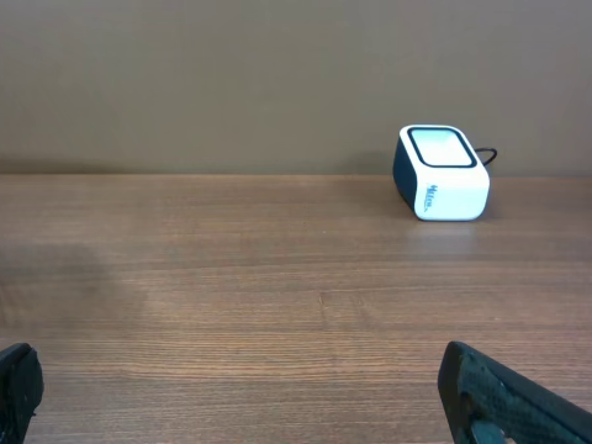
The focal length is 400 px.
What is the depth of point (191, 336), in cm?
32.8
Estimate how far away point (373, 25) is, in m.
0.528
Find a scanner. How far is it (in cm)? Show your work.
Position in the image: (440, 174)
Endpoints: (394, 164), (490, 184)
Size in the image = sqrt((490 - 394)^2 + (184 - 164)^2) = 98 px
Physical size ≈ 11.7 cm
Depth = focal length * physical size / size in the image = 400 * 11.7 / 98 = 47.8 cm
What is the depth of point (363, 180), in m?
0.597
